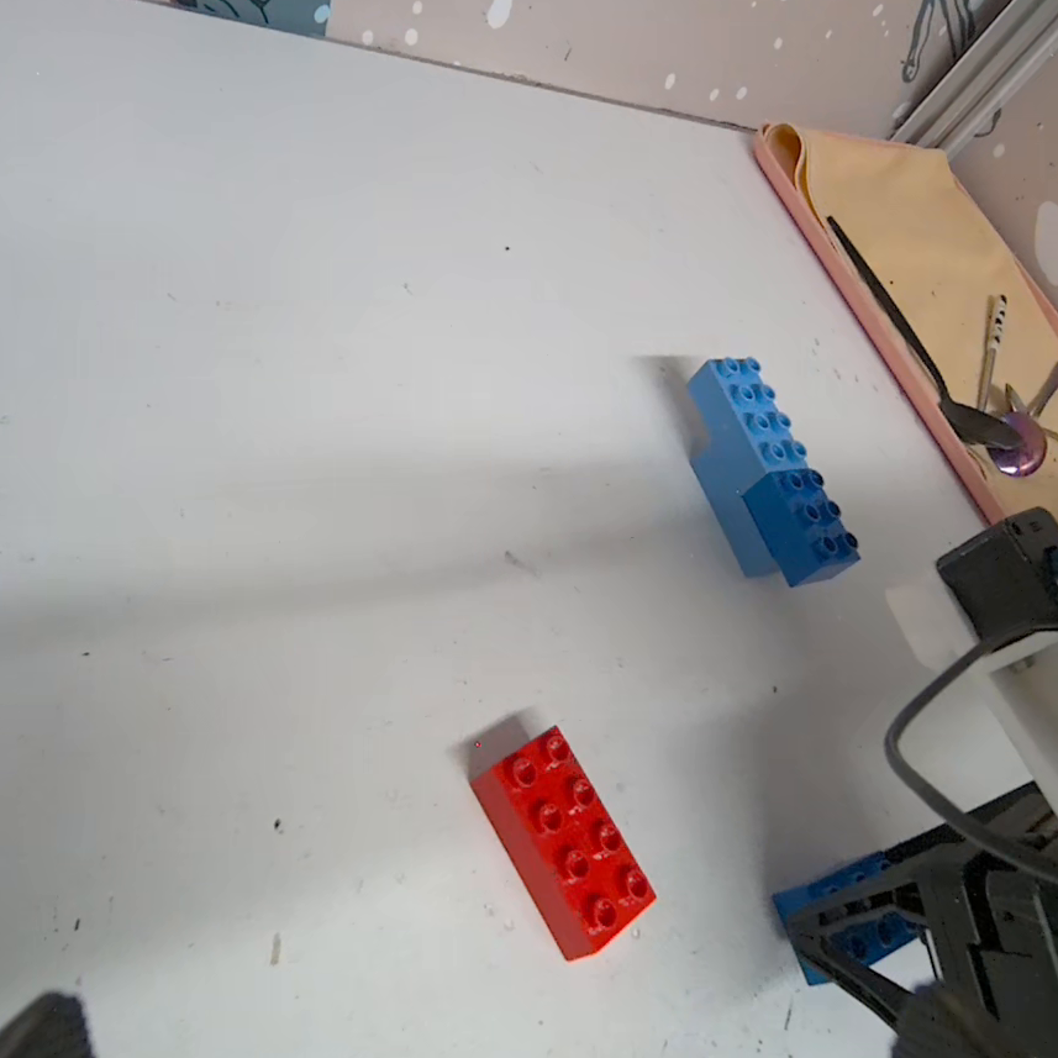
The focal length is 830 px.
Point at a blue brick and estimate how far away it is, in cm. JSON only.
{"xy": [791, 508], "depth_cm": 38.4}
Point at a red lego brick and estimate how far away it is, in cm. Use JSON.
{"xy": [569, 852], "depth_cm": 27.4}
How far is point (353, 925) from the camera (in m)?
0.26
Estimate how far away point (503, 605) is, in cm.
33.6
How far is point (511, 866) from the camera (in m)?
0.29
